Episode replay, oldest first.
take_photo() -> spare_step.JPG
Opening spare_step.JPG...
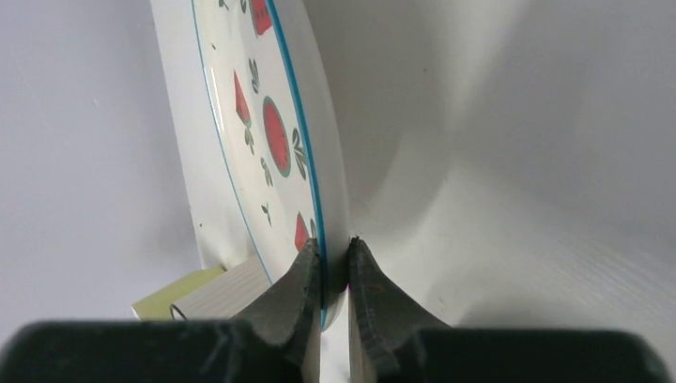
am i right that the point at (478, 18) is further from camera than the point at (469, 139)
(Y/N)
N.
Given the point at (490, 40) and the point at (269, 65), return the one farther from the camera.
That would be the point at (269, 65).
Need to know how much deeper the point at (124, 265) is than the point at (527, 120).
My estimate is 40.7 centimetres.
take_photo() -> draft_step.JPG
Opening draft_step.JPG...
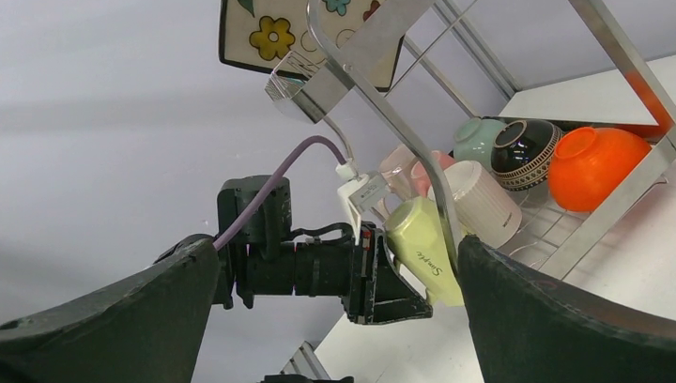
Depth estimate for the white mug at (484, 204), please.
48.8 centimetres from the camera.
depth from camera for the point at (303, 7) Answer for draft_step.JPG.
I'd estimate 43.1 centimetres.
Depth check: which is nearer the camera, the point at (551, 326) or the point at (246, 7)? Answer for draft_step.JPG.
The point at (551, 326), it seems.
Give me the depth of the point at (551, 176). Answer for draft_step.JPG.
About 47.6 centimetres.
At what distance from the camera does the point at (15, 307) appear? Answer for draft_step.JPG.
Roughly 66.5 centimetres.
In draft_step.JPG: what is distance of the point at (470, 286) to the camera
It's 13.3 centimetres away.
